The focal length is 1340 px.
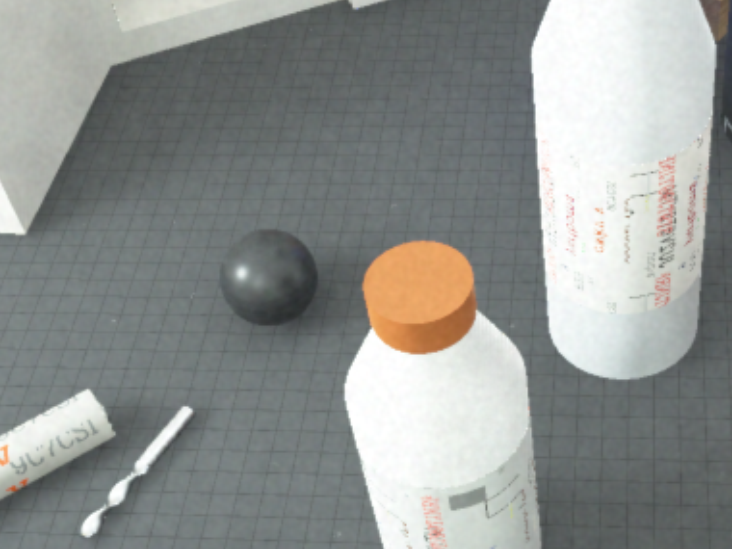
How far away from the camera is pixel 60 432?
516mm

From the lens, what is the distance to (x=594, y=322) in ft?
1.628

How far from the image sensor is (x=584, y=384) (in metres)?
0.518

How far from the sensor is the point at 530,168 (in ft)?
1.977

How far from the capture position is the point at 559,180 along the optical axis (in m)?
0.453

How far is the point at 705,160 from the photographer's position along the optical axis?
1.484 feet

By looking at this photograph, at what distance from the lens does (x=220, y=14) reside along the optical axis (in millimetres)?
692
